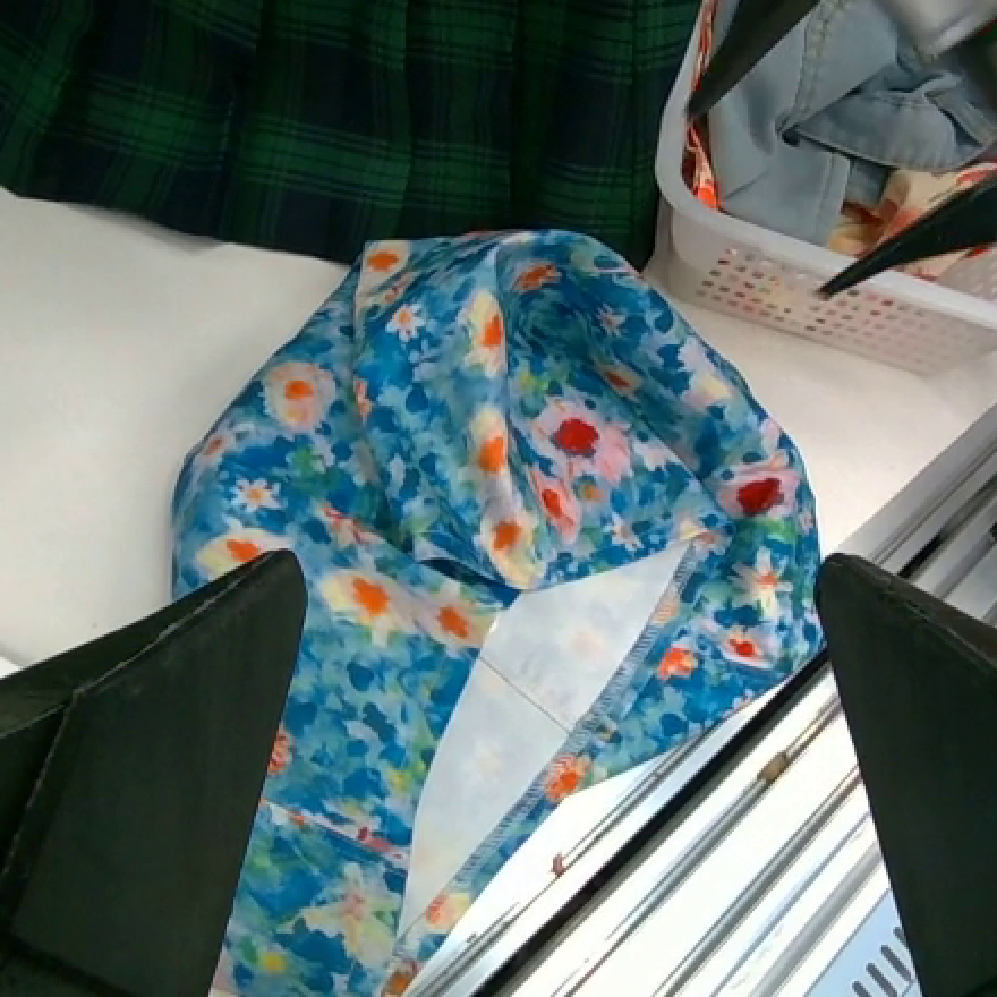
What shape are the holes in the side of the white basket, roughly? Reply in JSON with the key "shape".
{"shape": "round"}
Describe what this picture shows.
A crumpled blue garment with a floral print lies on a white surface between dark gripper fingers, with green plaid fabric above it and a basket of clothes at the upper right.
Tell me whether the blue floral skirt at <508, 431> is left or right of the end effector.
For alignment with the blue floral skirt at <508, 431>, the direction of travel is left.
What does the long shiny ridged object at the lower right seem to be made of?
It seems to be made of metal.
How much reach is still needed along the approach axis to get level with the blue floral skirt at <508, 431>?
For the fingertips to be even with the blue floral skirt at <508, 431>, the arm must advance 195 mm.
